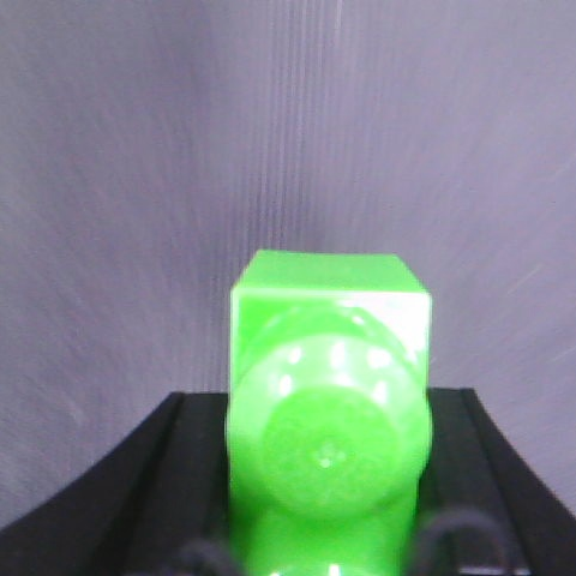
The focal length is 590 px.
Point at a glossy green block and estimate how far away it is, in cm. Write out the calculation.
Position in the image: (329, 425)
Endpoints: (228, 413), (429, 413)
Apparent size = 429 - 228 = 201 px
True size: about 3.0 cm
Distance from the camera = focal length * true size / apparent size = 590 * 3.0 / 201 = 8.8 cm
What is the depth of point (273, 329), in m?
0.092
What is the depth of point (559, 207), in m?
0.165
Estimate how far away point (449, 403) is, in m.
0.101
